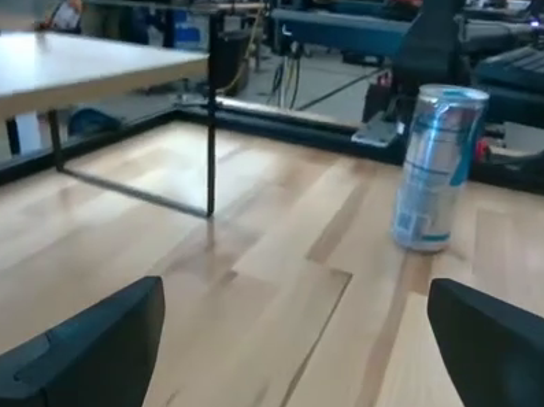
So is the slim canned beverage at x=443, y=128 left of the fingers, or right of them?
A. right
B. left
A

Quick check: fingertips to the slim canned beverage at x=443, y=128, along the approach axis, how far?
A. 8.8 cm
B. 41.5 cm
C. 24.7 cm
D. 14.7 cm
C

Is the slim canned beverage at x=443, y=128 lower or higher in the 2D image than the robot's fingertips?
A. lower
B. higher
B

